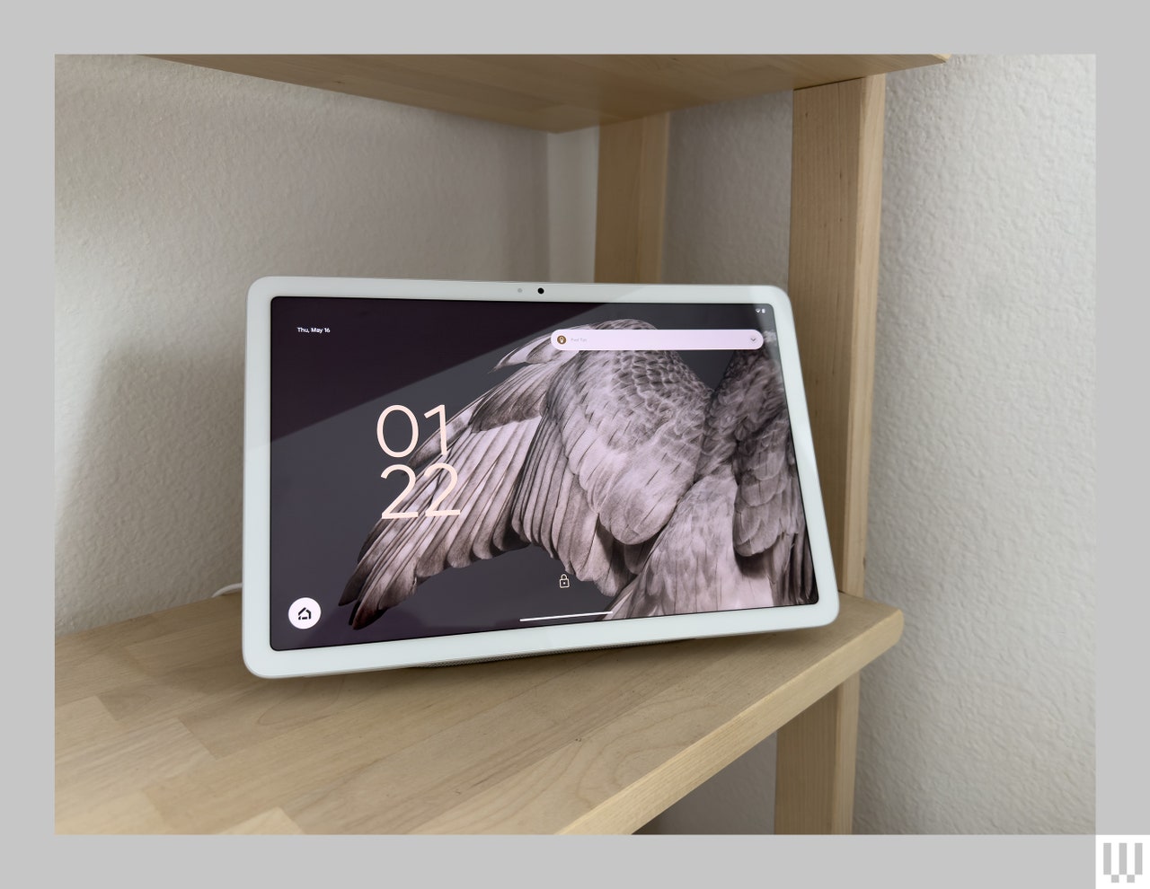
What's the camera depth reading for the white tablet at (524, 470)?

43.9 centimeters

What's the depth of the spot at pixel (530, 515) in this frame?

43.9 centimeters

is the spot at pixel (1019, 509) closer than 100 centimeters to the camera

Yep

